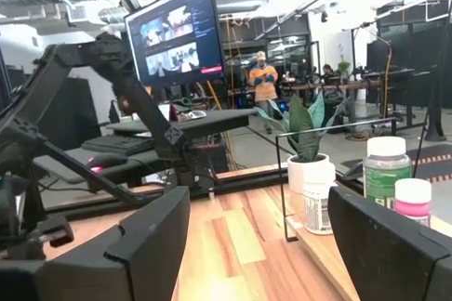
Prompt: Can you tell me the distance from the gripper's fingers to the pink bottle at [413, 189]?
Response: About 31 cm

Prompt: How far does the arm still need to advance before the fingertips are even with the small white bottle at [320, 182]?
Response: About 27 cm

Prompt: lateral offset of the small white bottle at [320, 182] from the gripper fingers?
Response: Right by 11 cm

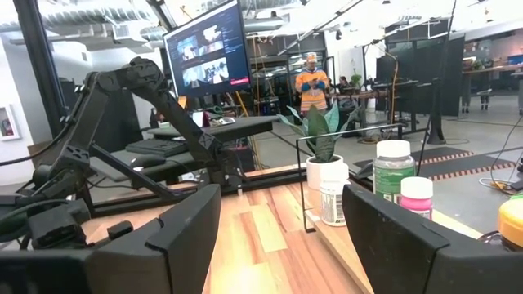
Prompt: Can you tell me the distance from the gripper's fingers to the small white bottle at [335, 178]?
Response: About 32 cm

Prompt: How far does the arm still need to advance before the fingertips are even with the pink bottle at [417, 184]?
Response: About 21 cm

Prompt: lateral offset of the pink bottle at [417, 184] from the gripper fingers?
Response: Right by 20 cm

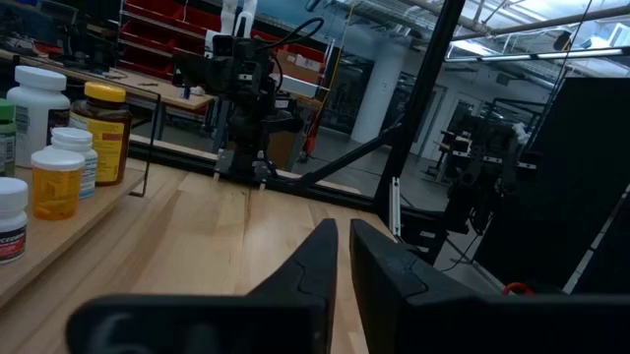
Prompt: Can you tell me the distance from the gripper's fingers to the small white bottle at [71, 139]?
Response: About 40 cm

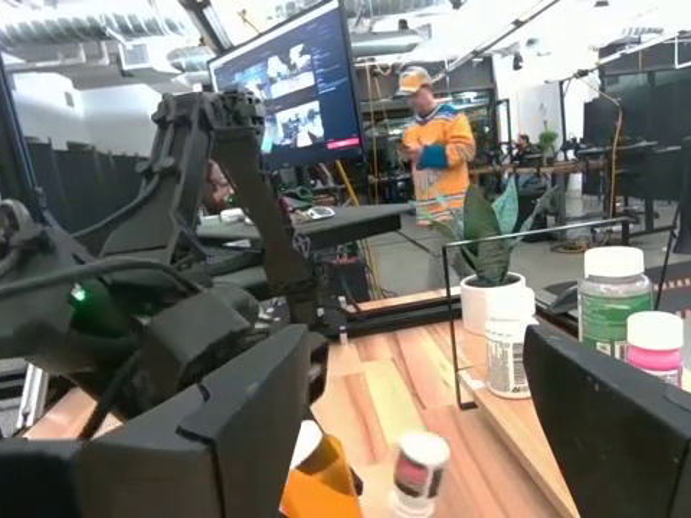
Prompt: Can you tell me the distance from the gripper's fingers to the white lid at [655, 325]?
Response: About 31 cm

